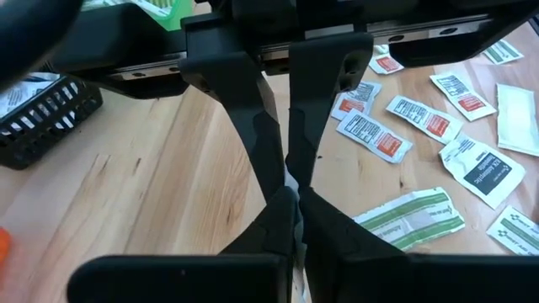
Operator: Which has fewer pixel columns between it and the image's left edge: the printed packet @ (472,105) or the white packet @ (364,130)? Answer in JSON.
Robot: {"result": "the white packet"}
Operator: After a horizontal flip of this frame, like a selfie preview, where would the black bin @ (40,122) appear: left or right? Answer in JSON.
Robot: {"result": "right"}
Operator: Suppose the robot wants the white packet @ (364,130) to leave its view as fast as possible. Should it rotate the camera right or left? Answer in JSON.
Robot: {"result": "left"}
